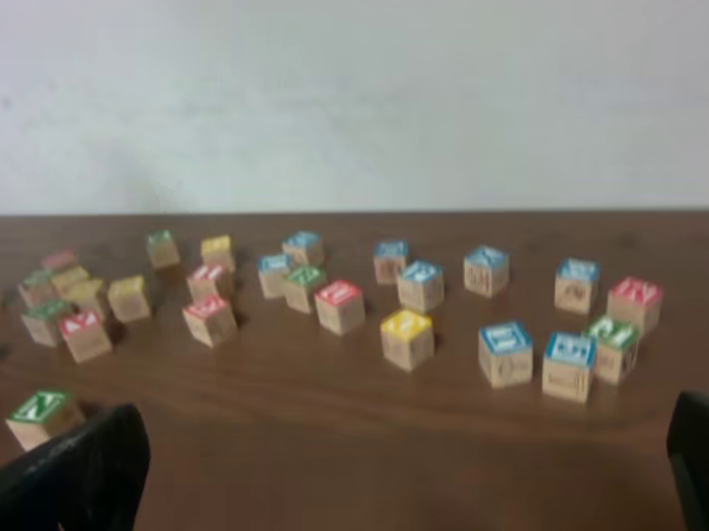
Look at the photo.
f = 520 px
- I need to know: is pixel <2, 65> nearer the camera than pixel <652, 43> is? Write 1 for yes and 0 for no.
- 0
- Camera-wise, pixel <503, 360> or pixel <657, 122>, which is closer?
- pixel <503, 360>
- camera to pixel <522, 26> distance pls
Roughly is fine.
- 512 millimeters
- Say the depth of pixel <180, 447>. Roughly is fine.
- 355 millimeters
